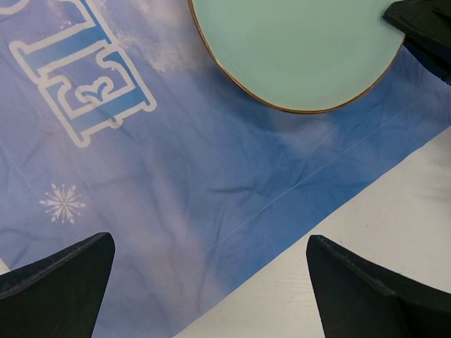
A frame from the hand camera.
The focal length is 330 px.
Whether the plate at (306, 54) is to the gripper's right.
Yes.
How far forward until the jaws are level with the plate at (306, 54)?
Around 200 mm to go.
